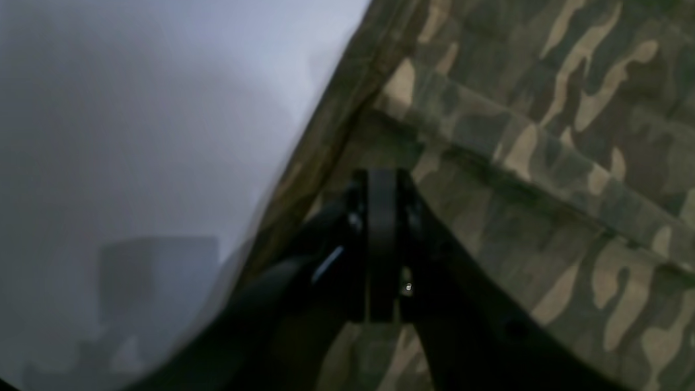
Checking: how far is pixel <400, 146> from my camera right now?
5.6 inches
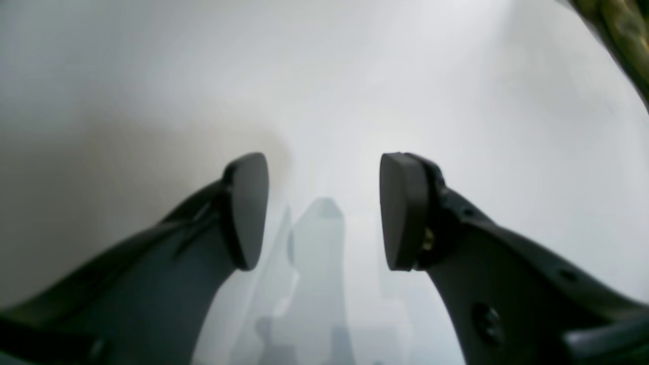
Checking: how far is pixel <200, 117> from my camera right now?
6.3 inches
